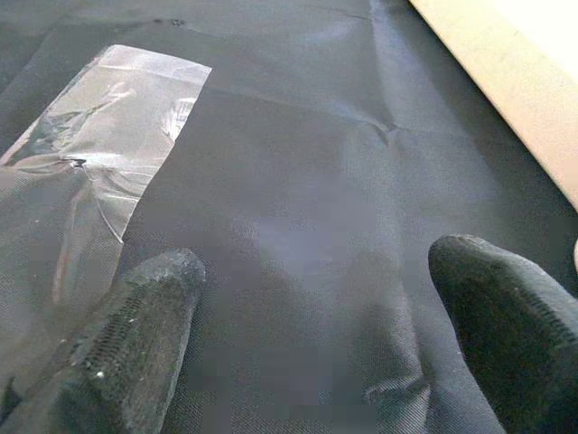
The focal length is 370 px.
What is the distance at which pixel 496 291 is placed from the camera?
0.070 meters

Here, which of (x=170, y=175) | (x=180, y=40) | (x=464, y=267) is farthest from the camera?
(x=180, y=40)

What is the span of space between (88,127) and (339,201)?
3.82 inches

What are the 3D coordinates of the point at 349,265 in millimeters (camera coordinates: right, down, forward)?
(19, 14, 120)

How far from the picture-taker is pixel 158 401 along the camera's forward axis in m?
0.070

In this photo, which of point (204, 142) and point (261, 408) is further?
point (204, 142)

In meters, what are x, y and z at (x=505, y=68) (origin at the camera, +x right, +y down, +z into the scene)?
(0.100, -0.073, 0.168)

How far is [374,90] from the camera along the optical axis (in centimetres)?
18.1

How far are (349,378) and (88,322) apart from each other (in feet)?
0.215

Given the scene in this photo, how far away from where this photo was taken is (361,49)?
20.0 cm

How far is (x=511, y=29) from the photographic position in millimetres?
162

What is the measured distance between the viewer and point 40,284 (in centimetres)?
9.4

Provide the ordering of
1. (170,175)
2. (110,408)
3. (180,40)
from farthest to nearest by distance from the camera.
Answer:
(180,40) > (170,175) > (110,408)

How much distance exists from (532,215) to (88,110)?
0.176m

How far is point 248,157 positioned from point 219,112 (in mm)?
29

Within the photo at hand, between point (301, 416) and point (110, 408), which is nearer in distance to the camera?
point (110, 408)

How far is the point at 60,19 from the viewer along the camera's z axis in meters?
0.176

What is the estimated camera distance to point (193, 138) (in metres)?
0.144

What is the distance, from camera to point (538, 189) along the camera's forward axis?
149 millimetres

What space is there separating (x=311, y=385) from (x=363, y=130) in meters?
0.111

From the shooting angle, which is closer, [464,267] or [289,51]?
[464,267]

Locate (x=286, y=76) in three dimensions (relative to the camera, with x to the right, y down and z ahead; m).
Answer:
(-0.003, -0.073, 0.179)

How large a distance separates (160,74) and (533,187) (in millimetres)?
168
